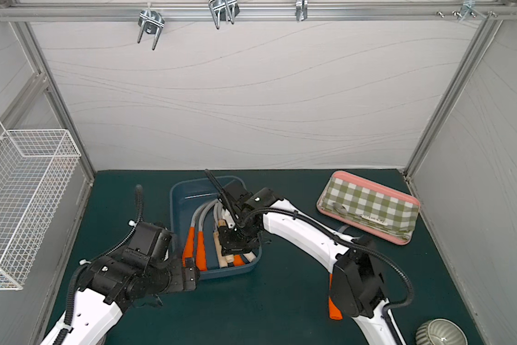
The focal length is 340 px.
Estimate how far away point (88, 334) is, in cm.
45.3
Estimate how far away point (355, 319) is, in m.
0.596
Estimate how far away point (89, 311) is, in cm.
46.8
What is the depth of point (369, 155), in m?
1.222
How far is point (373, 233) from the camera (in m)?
1.071
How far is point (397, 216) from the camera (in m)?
1.101
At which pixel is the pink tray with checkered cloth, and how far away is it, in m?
(371, 206), 1.135 m
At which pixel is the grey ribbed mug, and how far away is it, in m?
(443, 341), 0.849 m
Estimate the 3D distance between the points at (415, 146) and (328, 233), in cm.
78.9
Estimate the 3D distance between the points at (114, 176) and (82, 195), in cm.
13.7
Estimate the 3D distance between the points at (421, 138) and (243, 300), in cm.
82.1
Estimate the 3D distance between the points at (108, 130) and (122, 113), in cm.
8.9
